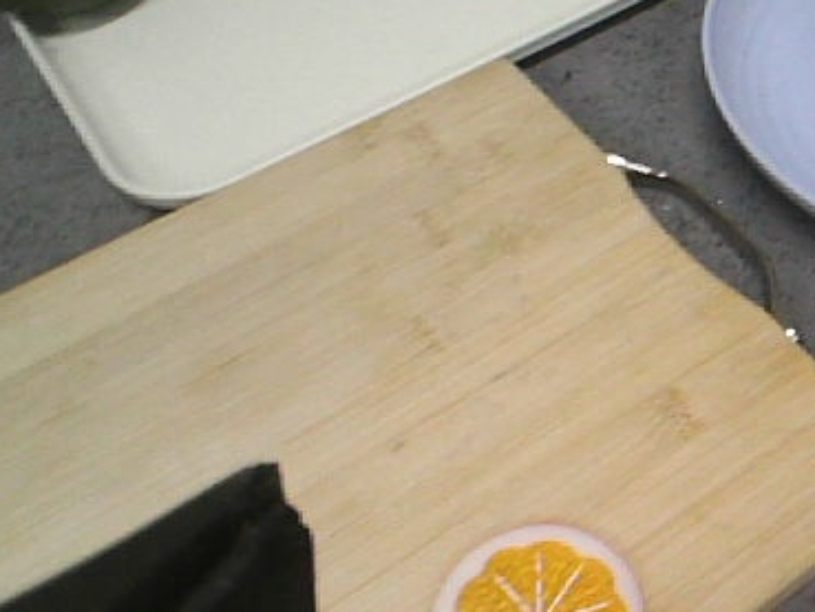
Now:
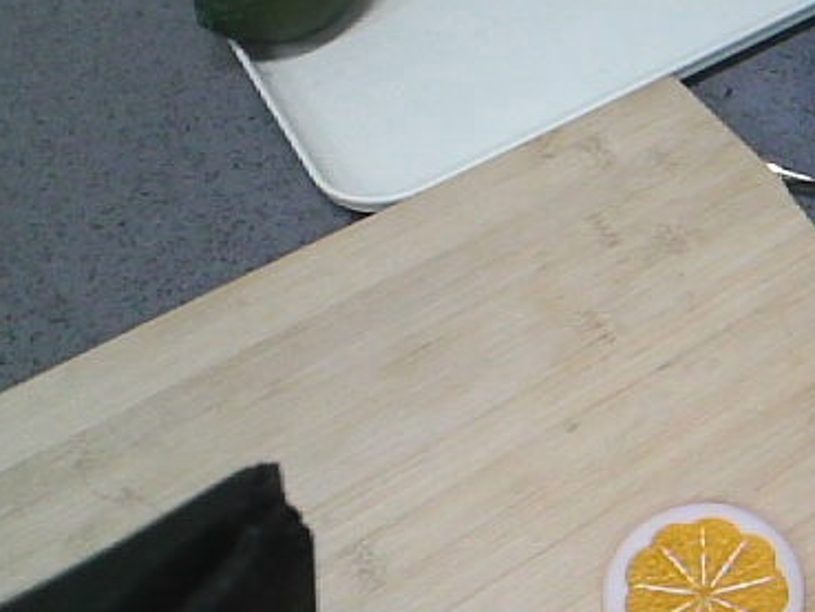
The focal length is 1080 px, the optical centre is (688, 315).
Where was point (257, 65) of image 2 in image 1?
[40, 40]
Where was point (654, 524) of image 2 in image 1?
[486, 550]
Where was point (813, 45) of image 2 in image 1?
[657, 25]
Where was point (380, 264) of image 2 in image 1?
[183, 267]
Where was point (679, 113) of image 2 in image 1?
[513, 99]
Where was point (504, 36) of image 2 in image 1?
[326, 9]
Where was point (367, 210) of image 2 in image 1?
[168, 207]
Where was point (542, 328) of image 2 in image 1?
[365, 337]
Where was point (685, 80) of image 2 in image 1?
[520, 63]
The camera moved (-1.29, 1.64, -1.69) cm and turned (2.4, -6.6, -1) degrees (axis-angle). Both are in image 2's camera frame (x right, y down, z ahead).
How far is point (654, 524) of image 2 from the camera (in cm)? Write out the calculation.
Match in image 1: (486, 550)
Lens distortion: small
With the camera's turn undone = (486, 550) rotated by (-2.4, 6.6, 1) degrees = (607, 592)
Disparity in y = 592 − 524 = 68 px
Pixels from centre = 592 − 315 = 277 px
Depth = (focal length × move down − pixels from centre × move ahead) / disparity = (1080 × 1.64 − 277 × (-1.69)) / 68 = (1771.2 − (-468.13)) / 68 = 2239.33 / 68 = 32.9 cm
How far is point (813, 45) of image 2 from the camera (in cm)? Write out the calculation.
Match in image 1: (657, 25)
Lens distortion: small
With the camera's turn undone = (657, 25) rotated by (-2.4, 6.6, 1) degrees = (786, 73)
Disparity in y = 73 − 45 = 28 px
Pixels from centre = 73 − 315 = -242 px
Depth = (focal length × move down − pixels from centre × move ahead) / disparity = (1080 × 1.64 − (-242) × (-1.69)) / 28 = (1771.2 − 408.98) / 28 = 1362.22 / 28 = 48.7 cm
